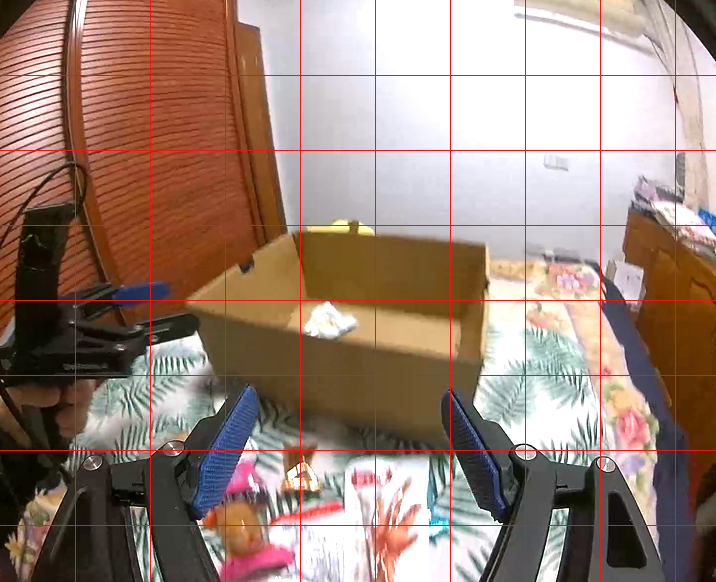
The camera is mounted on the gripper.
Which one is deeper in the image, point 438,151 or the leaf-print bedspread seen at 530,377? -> point 438,151
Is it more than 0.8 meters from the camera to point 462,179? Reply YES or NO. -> YES
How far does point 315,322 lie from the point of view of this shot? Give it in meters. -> 0.444
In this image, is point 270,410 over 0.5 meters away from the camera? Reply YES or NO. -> NO
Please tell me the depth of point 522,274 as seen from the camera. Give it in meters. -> 1.103
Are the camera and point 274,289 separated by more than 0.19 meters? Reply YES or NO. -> YES
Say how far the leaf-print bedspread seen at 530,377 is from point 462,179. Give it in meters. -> 1.764
